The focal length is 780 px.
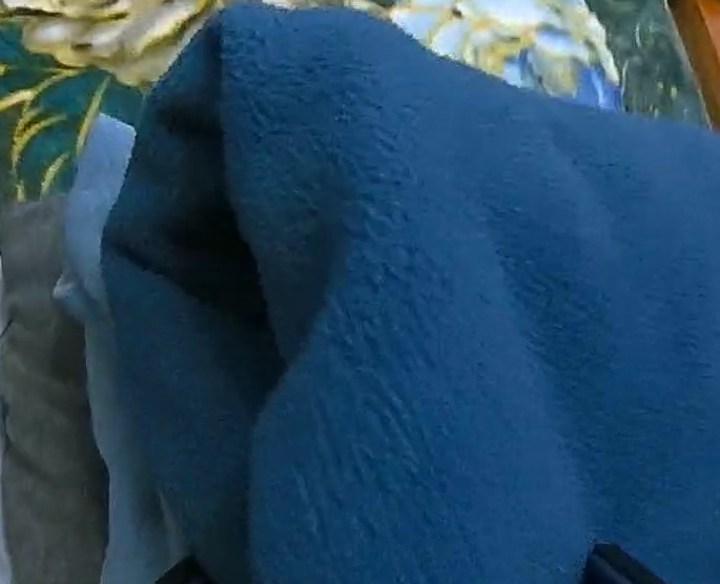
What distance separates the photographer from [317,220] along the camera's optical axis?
0.12 metres

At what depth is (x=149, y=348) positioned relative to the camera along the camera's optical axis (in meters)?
0.14

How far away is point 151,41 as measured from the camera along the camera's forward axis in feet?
1.24

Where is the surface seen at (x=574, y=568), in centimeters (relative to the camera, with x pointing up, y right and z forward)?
(-4.5, 3.5, 11.9)

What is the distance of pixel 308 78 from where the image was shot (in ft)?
0.40

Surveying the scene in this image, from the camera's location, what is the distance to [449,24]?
488 millimetres

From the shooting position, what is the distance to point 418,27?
474 mm

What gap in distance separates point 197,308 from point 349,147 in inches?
1.65

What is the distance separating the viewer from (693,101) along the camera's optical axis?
2.007 feet

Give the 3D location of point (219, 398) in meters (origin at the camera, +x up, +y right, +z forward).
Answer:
(-0.018, -0.024, 0.133)

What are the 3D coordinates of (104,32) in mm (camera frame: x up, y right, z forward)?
(132, -129, 367)

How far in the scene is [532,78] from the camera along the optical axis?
1.664ft

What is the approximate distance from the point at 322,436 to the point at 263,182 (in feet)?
0.13

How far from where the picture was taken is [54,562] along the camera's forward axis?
199 mm

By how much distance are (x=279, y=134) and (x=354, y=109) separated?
1.2 centimetres
